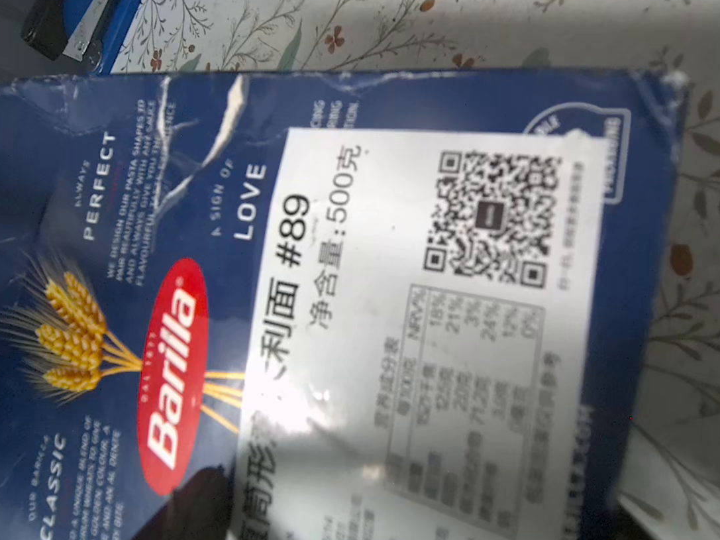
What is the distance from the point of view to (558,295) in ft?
0.233

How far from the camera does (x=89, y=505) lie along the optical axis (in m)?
0.122

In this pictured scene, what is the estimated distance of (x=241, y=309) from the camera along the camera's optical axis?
101mm

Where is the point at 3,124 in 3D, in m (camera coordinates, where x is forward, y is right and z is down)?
(0.148, -0.113, -0.044)

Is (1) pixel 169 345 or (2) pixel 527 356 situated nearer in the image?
(2) pixel 527 356

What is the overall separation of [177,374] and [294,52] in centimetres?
20.6

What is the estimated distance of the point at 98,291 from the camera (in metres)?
0.124

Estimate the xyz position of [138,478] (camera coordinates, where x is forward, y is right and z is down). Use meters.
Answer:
(0.114, -0.052, 0.046)

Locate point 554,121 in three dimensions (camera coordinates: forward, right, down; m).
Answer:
(0.073, 0.034, -0.024)

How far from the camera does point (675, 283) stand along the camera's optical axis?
133 millimetres

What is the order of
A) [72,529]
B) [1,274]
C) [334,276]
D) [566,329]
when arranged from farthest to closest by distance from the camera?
[1,274] → [72,529] → [334,276] → [566,329]

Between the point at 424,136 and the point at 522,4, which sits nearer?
the point at 424,136

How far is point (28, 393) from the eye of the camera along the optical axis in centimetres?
13.6

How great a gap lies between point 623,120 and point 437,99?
1.30 inches

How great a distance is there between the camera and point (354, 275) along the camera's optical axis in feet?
0.292

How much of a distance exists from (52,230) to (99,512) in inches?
2.85

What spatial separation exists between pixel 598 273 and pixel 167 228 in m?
0.097

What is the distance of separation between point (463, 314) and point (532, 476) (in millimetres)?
27

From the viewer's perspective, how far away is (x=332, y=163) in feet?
0.306

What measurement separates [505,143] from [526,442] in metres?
0.048

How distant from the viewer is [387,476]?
0.274 ft

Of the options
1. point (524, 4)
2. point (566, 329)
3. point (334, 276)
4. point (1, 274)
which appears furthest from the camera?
point (524, 4)

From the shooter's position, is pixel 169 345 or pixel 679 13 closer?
pixel 169 345
